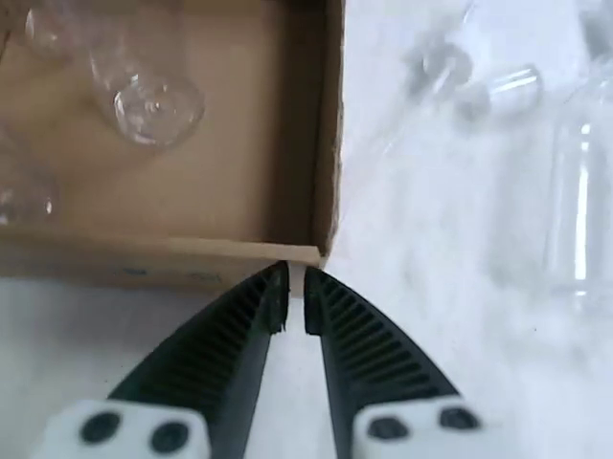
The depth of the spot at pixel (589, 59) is 22.4 centimeters.
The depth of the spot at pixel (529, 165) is 20.2 centimeters.
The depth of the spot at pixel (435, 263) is 18.4 centimeters.
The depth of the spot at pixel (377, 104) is 20.7 centimeters.
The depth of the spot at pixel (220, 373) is 9.2 centimeters.
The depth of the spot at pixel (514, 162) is 20.2 centimeters.
